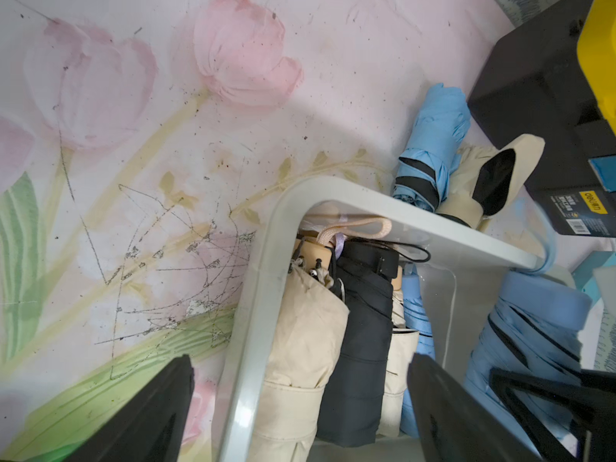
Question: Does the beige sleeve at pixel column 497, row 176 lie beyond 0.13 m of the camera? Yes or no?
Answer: yes

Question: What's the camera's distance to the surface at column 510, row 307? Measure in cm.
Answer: 21.9 cm

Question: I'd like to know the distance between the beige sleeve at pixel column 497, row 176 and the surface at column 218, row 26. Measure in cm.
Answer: 32.4 cm

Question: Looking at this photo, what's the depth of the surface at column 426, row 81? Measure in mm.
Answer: 363 mm

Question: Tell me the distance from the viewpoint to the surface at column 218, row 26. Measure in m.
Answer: 0.247 m

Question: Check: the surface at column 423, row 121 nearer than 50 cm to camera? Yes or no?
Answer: yes

